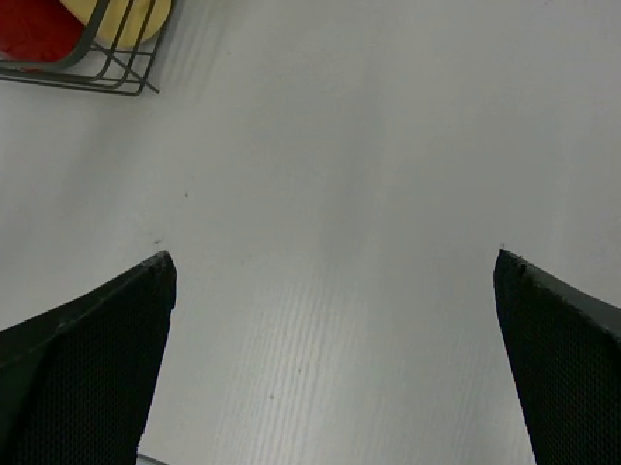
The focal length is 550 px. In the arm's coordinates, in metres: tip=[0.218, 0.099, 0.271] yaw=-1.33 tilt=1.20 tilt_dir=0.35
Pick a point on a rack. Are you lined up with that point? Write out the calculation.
Rack: pixel (117, 80)
Where the gripper would land if lowered straight down: (435, 326)
Error right in the picture ≈ -0.280 m
Error up in the picture ≈ 0.229 m
Picture right, in the arm's axes = (cos(yaw), sin(yaw)) = (cos(-1.33), sin(-1.33)) = (0.238, -0.971)
Picture up, in the arm's axes = (-sin(yaw), cos(yaw)) = (0.971, 0.238)
Move = error right · picture right + error up · picture up = -0.280 · (0.238, -0.971) + 0.229 · (0.971, 0.238) = (0.156, 0.326) m
Target = tip + move = (0.218, 0.099) + (0.156, 0.326) = (0.374, 0.425) m
Distance to move = √(0.156² + 0.326²) = 0.361 m
Lined up (within 0.02 m)? 0.361 ≥ 0.02, so no
